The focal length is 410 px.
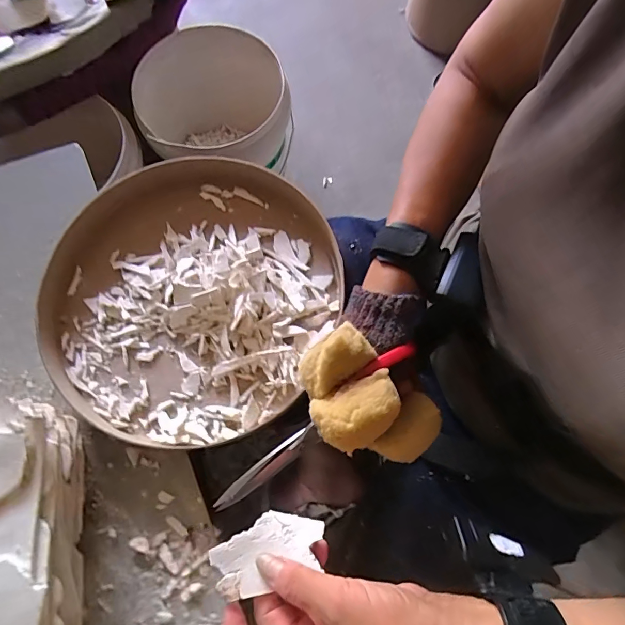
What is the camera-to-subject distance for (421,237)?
12.08 inches

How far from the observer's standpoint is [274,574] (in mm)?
258

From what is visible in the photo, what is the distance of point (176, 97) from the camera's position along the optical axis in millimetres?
905

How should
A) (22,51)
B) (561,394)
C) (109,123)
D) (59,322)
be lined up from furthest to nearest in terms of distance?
1. (109,123)
2. (22,51)
3. (59,322)
4. (561,394)

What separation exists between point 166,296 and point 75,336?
10.5 centimetres

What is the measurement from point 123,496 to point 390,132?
1.027m

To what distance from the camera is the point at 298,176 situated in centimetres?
99.0

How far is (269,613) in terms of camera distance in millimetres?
260

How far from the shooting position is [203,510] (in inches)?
15.49

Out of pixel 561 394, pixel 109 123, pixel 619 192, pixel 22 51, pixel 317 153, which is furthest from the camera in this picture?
pixel 317 153

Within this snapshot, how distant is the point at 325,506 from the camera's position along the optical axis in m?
0.650

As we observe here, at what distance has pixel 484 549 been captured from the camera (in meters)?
0.270

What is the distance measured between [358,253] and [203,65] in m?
0.671

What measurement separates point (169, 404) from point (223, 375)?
6.0 centimetres

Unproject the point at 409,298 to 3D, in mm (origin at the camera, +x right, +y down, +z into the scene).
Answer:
(73, -11, 308)

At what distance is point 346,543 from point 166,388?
0.838 feet

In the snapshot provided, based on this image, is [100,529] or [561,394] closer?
[561,394]

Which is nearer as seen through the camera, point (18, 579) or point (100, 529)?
point (18, 579)

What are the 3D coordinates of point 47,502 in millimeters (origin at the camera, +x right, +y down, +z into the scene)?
(-203, 145, 315)

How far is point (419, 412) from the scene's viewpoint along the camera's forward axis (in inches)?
12.77

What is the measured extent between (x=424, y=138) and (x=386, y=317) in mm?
154

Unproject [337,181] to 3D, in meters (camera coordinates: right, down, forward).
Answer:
(0.064, -0.335, 1.049)
